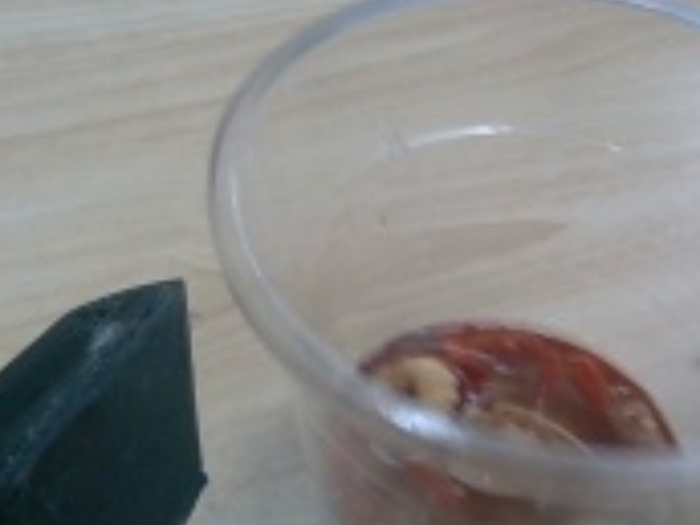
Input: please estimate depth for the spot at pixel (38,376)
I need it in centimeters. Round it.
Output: 8 cm.
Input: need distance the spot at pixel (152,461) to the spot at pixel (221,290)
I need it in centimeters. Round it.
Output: 11 cm.
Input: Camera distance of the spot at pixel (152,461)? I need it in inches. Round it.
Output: 4 in.
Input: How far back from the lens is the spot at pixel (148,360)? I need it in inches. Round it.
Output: 4 in.
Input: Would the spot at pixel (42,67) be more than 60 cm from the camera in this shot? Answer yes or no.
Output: No.
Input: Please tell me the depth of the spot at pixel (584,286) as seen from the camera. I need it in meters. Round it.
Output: 0.20 m.
